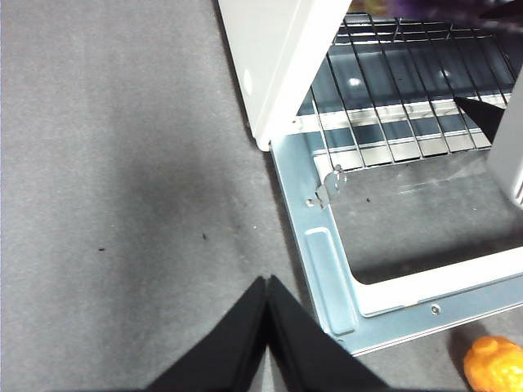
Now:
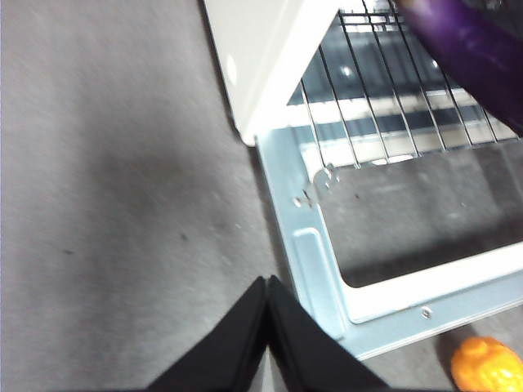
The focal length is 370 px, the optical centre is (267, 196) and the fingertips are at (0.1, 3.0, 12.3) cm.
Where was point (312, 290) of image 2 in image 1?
[324, 285]
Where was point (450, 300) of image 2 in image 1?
[459, 298]
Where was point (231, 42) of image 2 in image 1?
[247, 57]
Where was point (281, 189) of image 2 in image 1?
[294, 191]
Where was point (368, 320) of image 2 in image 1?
[379, 314]
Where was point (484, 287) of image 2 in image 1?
[493, 286]
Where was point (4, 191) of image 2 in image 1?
[46, 194]
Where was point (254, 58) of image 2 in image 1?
[267, 70]
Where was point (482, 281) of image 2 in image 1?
[492, 280]
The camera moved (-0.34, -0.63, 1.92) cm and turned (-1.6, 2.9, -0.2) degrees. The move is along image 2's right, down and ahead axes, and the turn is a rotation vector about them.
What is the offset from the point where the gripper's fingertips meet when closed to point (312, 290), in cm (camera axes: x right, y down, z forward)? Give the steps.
Match in image 1: (324, 285)
Lens distortion: small
With the camera's turn undone = (324, 285) rotated by (1.6, -2.9, 0.2) degrees = (304, 274)
Disparity in y = 274 - 290 = -16 px
Pixels from centre = 274 - 196 = 78 px
Depth = (focal length × move down - pixels from centre × move ahead) / disparity = (370 × (-0.63) - 78 × 1.92) / (-16) = (-233.1 - 149.76) / (-16) = -382.86 / (-16) = 23.9 cm
Right of the camera = (x - centre x) × depth / focal length = (312 - 267) × 23.9 / 370 = 2.9 cm
Down from the camera = (y - centre y) × depth / focal length = (290 - 196) × 23.9 / 370 = 6.1 cm
Offset = (right, down, depth) - fingertips = (2.9, 6.1, 23.9) - (0.1, 3.0, 12.3) = (2.8, 3.1, 11.6) cm
Between the fingers? no
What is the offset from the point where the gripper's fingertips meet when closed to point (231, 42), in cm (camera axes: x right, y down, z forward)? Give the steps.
Match in image 1: (247, 57)
Lens distortion: small
With the camera's turn undone = (247, 57) rotated by (1.6, -2.9, 0.2) degrees = (228, 44)
Disparity in x = 228 - 231 = -3 px, too small to triangulate
Estimated depth ≈ 25.7 cm
Right of the camera = (x - centre x) × depth / focal length = (231 - 267) × 25.7 / 370 = -2.5 cm
Down from the camera = (y - centre y) × depth / focal length = (42 - 196) × 25.7 / 370 = -10.7 cm
Offset = (right, down, depth) - fingertips = (-2.5, -10.7, 25.7) - (0.1, 3.0, 12.3) = (-2.6, -13.7, 13.4) cm
Between the fingers? no
